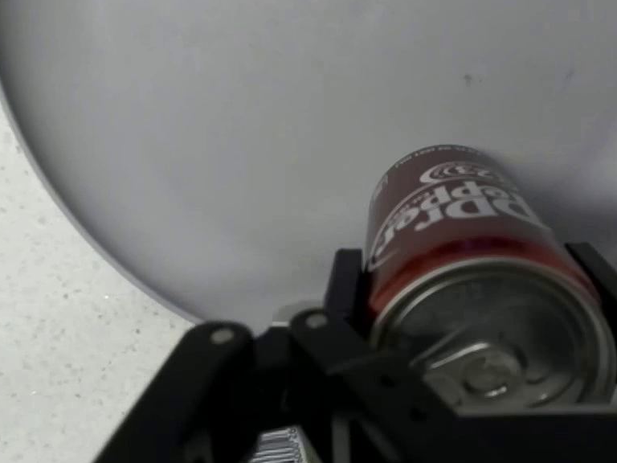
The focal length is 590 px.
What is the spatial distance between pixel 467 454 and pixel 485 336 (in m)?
0.061

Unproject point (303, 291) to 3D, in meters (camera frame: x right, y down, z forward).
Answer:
(-0.002, 0.024, 0.234)

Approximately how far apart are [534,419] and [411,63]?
0.147 meters

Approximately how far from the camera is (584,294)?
0.411 ft

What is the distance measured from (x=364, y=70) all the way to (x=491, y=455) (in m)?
0.161

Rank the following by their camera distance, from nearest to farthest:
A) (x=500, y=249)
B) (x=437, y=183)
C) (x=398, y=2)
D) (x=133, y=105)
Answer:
(x=500, y=249) → (x=437, y=183) → (x=398, y=2) → (x=133, y=105)

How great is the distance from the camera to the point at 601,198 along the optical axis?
210 mm

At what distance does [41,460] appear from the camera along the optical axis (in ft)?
0.914

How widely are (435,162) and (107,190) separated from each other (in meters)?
0.123

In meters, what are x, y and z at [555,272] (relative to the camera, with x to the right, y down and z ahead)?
(0.054, 0.009, 0.125)

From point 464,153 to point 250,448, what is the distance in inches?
4.88

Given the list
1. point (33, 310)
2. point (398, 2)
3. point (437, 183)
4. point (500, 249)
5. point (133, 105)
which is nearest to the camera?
point (500, 249)

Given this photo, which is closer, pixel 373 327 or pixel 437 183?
pixel 373 327

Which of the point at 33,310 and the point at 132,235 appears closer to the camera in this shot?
the point at 132,235

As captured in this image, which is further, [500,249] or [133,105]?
[133,105]

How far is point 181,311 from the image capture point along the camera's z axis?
8.97 inches

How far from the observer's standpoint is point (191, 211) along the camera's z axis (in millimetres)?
231

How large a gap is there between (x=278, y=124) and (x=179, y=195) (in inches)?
1.87

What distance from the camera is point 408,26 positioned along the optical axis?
0.204 m

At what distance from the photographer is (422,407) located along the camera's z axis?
0.085 m

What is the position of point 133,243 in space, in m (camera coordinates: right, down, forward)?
(-0.066, 0.004, 0.230)

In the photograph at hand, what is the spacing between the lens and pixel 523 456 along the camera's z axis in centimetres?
8.3

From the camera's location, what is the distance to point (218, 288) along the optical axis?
0.233 m
